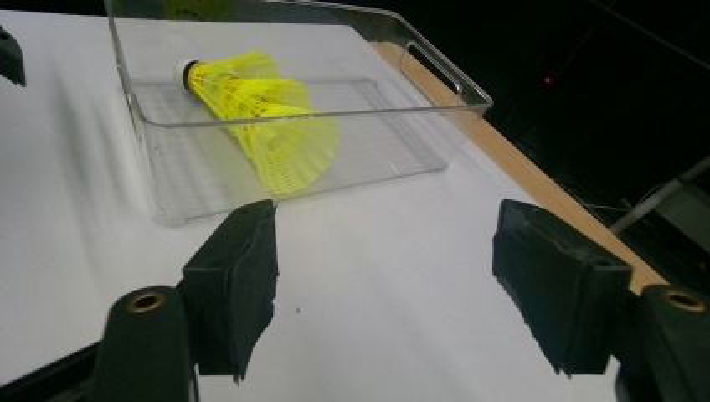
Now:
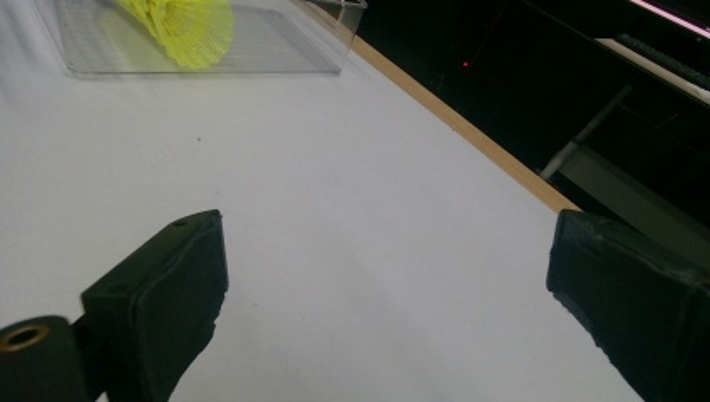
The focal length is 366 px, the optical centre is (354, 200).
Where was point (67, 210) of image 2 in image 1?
out of view
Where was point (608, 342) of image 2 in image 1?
on the gripper
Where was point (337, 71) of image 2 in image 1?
[444, 166]
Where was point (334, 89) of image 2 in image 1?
[442, 197]
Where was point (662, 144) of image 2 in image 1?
out of view
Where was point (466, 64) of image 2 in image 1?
[548, 80]
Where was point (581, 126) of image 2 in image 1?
[691, 163]
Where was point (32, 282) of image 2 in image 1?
out of view
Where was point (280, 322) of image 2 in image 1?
out of view
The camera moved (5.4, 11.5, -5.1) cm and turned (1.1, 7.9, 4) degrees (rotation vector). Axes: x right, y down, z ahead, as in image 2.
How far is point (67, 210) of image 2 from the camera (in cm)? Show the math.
Match in image 1: out of view, so can't triangulate
Depth ≈ 18.3 cm
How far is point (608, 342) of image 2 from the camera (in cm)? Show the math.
Match in image 1: it moves with the camera, so can't triangulate
Depth ≈ 7.5 cm
